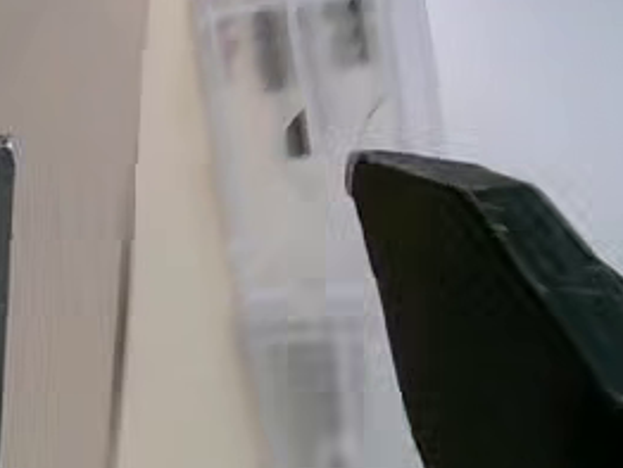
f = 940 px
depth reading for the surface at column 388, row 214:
0.10 metres.
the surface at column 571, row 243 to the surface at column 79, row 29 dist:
0.24 metres.
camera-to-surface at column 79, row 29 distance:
0.29 metres.
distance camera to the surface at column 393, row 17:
0.41 metres.
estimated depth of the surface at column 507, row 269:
0.08 metres.
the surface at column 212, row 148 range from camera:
0.42 metres.
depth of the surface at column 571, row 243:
0.08 metres.
